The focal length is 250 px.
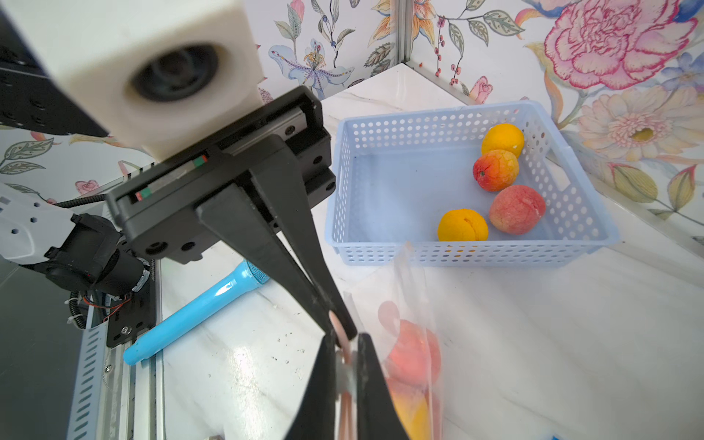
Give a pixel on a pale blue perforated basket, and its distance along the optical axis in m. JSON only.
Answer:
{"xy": [533, 252], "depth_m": 0.306}

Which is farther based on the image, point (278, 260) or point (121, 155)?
point (121, 155)

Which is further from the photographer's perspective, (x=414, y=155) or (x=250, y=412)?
(x=414, y=155)

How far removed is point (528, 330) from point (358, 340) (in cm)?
32.6

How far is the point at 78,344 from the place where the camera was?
1.288 ft

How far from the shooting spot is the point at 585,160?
440 millimetres

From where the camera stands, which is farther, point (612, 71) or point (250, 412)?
point (612, 71)

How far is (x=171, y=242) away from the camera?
100mm

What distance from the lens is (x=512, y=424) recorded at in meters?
0.26

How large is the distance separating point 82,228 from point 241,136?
41.1 cm

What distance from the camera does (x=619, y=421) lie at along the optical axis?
0.824 ft

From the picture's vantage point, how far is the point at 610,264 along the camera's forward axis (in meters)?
0.33

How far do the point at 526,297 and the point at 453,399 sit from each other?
15.6 cm

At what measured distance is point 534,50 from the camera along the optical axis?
439 mm

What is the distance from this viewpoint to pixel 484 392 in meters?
0.28

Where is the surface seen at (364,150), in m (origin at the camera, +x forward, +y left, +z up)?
(0.511, -0.043, 0.117)

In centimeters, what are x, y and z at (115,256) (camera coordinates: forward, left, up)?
(39.0, 36.2, -6.7)

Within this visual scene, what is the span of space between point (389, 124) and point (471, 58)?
0.28m
